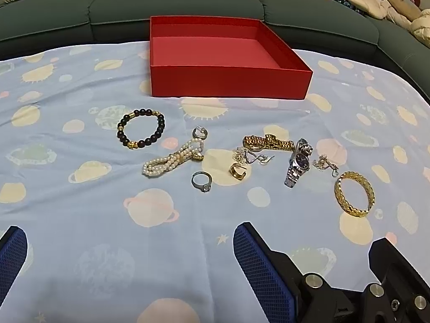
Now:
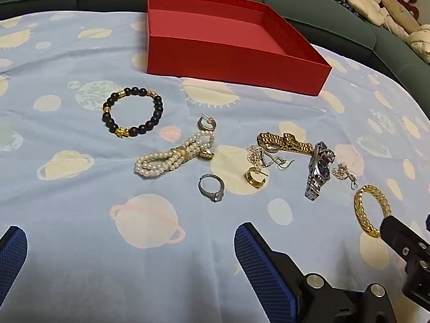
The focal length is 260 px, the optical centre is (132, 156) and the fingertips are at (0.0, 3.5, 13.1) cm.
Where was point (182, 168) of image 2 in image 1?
[179, 168]
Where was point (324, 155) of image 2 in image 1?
[303, 150]
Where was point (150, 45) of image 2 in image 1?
[152, 74]
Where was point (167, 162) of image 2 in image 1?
[166, 165]
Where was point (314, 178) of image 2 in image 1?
[293, 169]
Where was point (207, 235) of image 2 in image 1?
[197, 217]
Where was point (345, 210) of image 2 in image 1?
[325, 194]
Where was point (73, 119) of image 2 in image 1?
[94, 138]
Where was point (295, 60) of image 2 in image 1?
[280, 71]
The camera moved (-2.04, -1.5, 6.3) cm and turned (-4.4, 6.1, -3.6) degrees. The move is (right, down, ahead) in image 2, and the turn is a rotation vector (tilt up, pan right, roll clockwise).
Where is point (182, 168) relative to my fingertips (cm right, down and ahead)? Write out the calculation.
In image 1: (179, 168)
Lens distortion: small
With the camera's turn undone = (179, 168) rotated by (4.4, -6.1, 3.6) degrees = (151, 150)
Disparity in x = 151 - 182 = -31 px
Pixels from centre = 151 - 132 = 19 px
Depth = (focal length * move right - pixels from centre * move ahead) / disparity = (260 * (-2.04) - 19 * 6.3) / (-31) = (-530.4 - 119.7) / (-31) = -650.1 / (-31) = 21.0 cm
Right of the camera = (x - centre x) * depth / focal length = (182 - 132) * 21.0 / 260 = 4.0 cm
Down from the camera = (y - centre y) * depth / focal length = (168 - 156) * 21.0 / 260 = 1.0 cm
Offset = (right, down, depth) - fingertips = (4.0, 1.0, 21.0) - (0.0, 3.5, 13.1) = (4.0, -2.5, 7.9) cm
Would the fingertips close on that exact spot? no
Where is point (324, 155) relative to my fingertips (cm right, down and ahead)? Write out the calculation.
In image 1: (303, 150)
Lens distortion: too large to triangulate
Estimated depth ≈ 20.1 cm
Right of the camera ≈ 18.7 cm
Down from the camera ≈ -0.1 cm
Offset = (right, down, depth) - fingertips = (18.7, -0.1, 20.1) - (0.0, 3.5, 13.1) = (18.7, -3.6, 7.0) cm
Would the fingertips close on that exact spot? no
